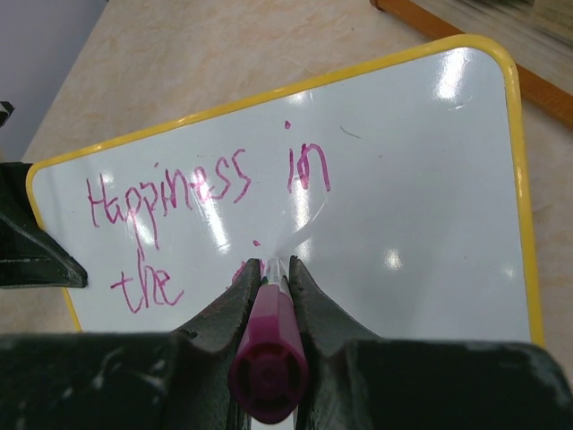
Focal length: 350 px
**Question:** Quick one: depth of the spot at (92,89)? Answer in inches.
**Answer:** Measured from the camera, the spot at (92,89) is 25.5 in away.

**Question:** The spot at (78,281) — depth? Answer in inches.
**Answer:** In this image, the depth of the spot at (78,281) is roughly 11.4 in.

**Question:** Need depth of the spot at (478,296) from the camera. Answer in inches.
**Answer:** Looking through the camera, the spot at (478,296) is about 7.4 in away.

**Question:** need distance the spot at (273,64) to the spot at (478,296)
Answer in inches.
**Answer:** Going straight from the spot at (273,64) to the spot at (478,296) covers 15.7 in.

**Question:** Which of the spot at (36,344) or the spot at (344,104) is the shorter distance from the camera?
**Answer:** In the depth comparison of the spot at (36,344) and the spot at (344,104), the closer one is the spot at (36,344).

